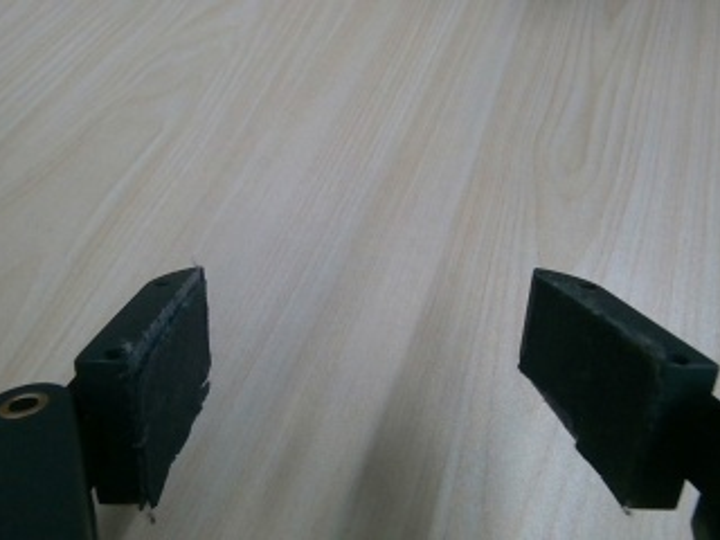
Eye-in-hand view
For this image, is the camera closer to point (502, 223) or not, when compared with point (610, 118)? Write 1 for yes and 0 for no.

1

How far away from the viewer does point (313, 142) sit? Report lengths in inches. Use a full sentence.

Point (313, 142) appears at a camera distance of 7.7 in.

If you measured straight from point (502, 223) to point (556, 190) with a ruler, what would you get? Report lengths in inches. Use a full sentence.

The straight-line distance between point (502, 223) and point (556, 190) is 1.1 in.

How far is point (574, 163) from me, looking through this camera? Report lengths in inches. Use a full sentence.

Along the camera's viewing axis, point (574, 163) is 7.7 in out.

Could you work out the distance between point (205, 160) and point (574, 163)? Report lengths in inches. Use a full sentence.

Measured in 3D, the distance from point (205, 160) to point (574, 163) is 5.7 in.

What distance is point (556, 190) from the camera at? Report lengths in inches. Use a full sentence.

The image puts point (556, 190) at a depth of 7.4 in.

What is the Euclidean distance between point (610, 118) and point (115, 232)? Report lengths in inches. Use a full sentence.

A straight line from point (610, 118) to point (115, 232) would be 7.9 in long.

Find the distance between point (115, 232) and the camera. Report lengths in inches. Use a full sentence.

Seen from the camera, point (115, 232) lies at a depth of 6.7 in.

